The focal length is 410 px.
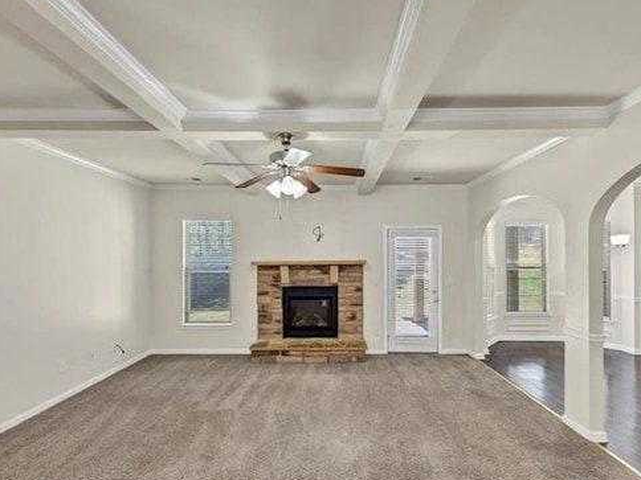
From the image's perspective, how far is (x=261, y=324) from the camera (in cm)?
664

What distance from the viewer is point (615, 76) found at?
8.70 ft

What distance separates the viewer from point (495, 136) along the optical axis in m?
3.49

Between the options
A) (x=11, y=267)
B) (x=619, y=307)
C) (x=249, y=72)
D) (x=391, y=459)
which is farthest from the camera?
(x=619, y=307)

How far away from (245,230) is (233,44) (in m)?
4.64

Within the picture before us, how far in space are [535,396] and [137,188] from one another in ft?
20.2

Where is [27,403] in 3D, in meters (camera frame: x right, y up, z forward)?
(-2.90, -1.63, 4.12)

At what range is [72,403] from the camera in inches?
178

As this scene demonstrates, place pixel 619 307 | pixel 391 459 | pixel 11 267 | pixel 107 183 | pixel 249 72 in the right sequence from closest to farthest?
1. pixel 249 72
2. pixel 391 459
3. pixel 11 267
4. pixel 107 183
5. pixel 619 307

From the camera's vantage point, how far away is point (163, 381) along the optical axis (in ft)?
17.4

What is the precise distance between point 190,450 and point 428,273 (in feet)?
14.8

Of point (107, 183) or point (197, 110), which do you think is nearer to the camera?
point (197, 110)

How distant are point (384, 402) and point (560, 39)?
11.9 ft

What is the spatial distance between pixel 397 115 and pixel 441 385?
346 cm

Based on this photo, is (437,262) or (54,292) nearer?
(54,292)

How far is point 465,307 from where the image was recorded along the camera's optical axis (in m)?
6.52

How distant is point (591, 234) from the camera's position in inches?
137

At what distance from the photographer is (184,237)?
6853 mm

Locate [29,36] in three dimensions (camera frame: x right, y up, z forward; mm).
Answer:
(-1498, 1052, 2192)

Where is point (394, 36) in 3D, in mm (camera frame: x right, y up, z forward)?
(395, 1083, 2182)

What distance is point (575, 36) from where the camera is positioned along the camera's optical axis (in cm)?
217

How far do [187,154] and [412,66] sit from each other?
10.2ft

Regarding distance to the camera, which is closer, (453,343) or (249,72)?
(249,72)
